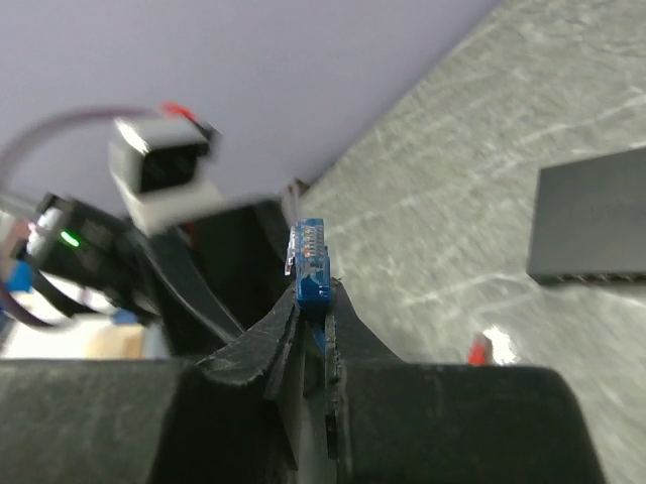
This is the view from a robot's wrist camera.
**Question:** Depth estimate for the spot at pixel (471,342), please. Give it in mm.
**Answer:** 348 millimetres

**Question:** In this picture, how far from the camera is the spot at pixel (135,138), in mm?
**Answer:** 206 millimetres

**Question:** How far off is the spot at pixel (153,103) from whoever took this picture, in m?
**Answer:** 0.594 metres

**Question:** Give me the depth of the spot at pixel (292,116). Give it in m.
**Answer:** 0.642 metres

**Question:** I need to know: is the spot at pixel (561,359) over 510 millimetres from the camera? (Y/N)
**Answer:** N

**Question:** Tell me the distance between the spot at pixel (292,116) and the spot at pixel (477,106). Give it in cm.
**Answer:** 29.5 centimetres

